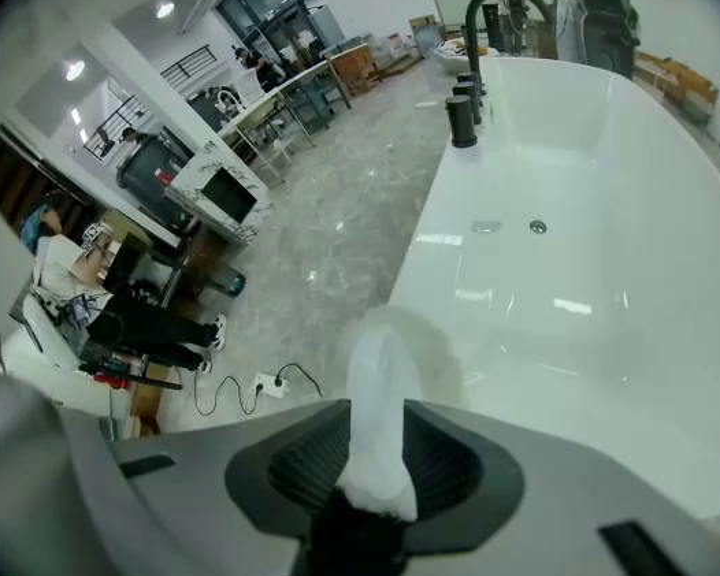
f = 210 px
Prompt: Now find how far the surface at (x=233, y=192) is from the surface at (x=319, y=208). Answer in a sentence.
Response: From the surface at (x=319, y=208) to the surface at (x=233, y=192) it is 78.1 centimetres.

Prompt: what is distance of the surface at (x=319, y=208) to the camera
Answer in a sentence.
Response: From the lens, the surface at (x=319, y=208) is about 147.2 centimetres away.

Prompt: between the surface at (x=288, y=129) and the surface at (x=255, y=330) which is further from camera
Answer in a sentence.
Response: Looking at the surface at (x=288, y=129) and the surface at (x=255, y=330), the one further back is the surface at (x=288, y=129).

